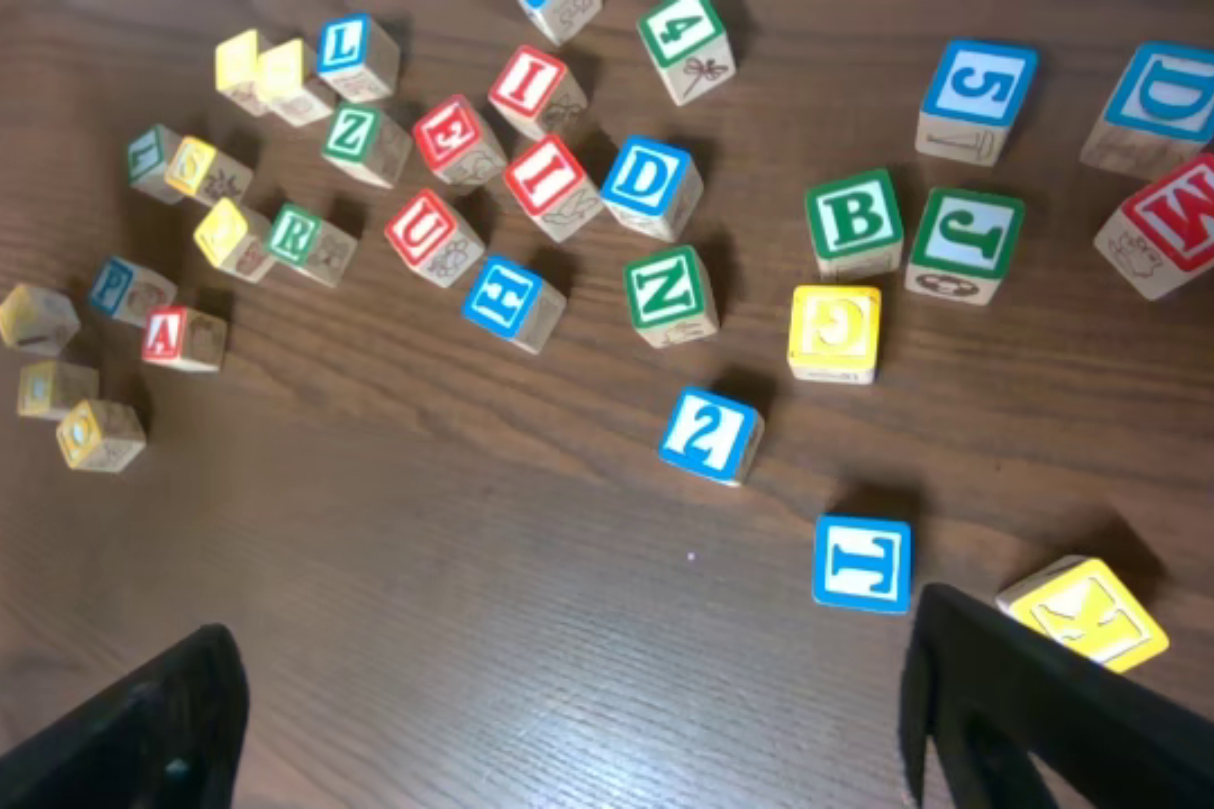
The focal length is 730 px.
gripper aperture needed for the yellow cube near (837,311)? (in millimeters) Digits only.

29

